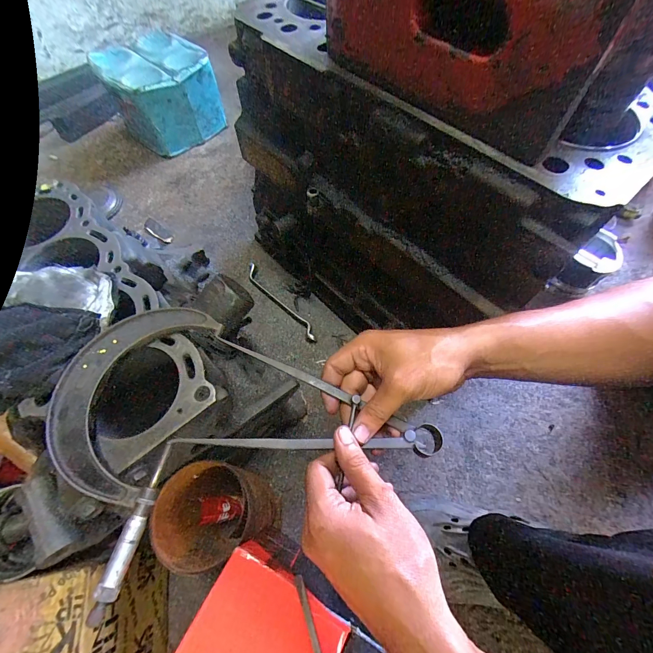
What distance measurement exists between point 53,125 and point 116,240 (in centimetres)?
84.6

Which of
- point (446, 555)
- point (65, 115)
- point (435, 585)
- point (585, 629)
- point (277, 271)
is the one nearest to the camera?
point (435, 585)

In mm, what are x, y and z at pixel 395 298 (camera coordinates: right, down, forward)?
(102, -41, 478)

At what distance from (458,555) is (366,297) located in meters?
0.372

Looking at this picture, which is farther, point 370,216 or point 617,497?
point 617,497

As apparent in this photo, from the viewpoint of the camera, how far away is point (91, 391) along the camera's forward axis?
0.289m

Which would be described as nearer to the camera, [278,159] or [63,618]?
[63,618]

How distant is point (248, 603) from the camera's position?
0.896 feet

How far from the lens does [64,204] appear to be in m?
0.419

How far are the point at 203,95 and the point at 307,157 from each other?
0.606 metres

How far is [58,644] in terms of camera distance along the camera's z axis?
0.942 ft

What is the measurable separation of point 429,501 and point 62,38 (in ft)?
5.028

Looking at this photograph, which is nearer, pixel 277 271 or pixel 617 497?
pixel 617 497

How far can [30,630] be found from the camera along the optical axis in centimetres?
29.1

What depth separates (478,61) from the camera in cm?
24.7

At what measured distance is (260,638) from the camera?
0.265 m

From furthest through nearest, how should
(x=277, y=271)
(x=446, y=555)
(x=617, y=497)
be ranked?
(x=277, y=271) → (x=617, y=497) → (x=446, y=555)

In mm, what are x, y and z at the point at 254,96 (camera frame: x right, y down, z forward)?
(-101, -323, 456)

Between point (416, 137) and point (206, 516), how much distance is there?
47.0 cm

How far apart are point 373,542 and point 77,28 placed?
151.2 centimetres

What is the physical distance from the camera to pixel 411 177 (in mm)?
343

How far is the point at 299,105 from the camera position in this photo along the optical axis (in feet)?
1.296

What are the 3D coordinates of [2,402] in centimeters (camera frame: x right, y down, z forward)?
(-29.5, 6.9, 29.5)
